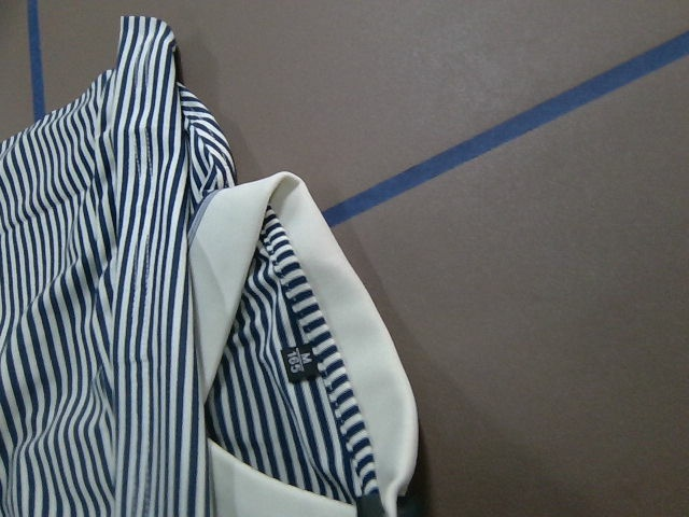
distance camera to the spot at (543,106) (cm): 21.7
distance camera to the spot at (97,357) (cm): 24.6
distance camera to the spot at (457,402) (cm): 18.8
